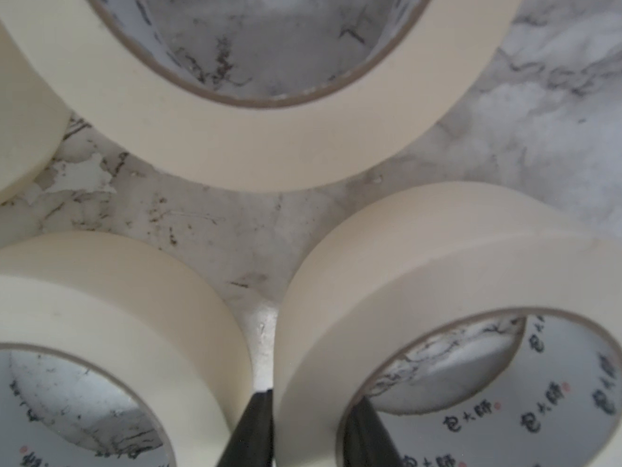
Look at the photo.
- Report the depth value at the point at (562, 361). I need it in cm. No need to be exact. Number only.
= 11
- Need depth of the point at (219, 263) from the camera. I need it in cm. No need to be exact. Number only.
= 11
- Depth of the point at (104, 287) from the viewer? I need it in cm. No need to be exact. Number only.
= 8
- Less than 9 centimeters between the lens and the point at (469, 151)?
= nope
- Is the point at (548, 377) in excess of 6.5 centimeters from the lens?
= yep
